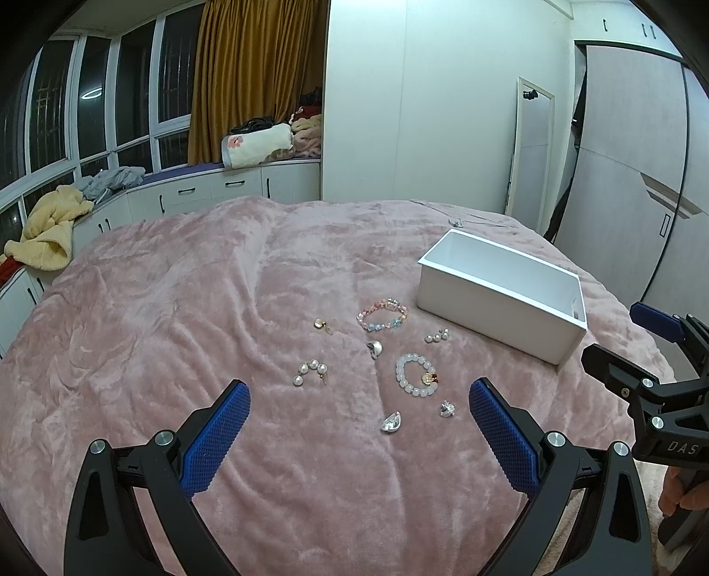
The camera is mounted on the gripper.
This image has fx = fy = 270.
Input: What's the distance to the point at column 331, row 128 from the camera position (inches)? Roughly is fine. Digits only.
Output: 44
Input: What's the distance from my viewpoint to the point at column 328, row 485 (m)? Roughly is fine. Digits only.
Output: 0.22
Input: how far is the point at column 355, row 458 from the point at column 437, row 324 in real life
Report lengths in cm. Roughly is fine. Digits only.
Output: 26
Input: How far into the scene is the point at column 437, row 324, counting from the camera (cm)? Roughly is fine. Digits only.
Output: 43
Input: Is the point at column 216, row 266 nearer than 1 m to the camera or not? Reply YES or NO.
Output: YES
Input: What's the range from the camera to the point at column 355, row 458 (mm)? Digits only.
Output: 247
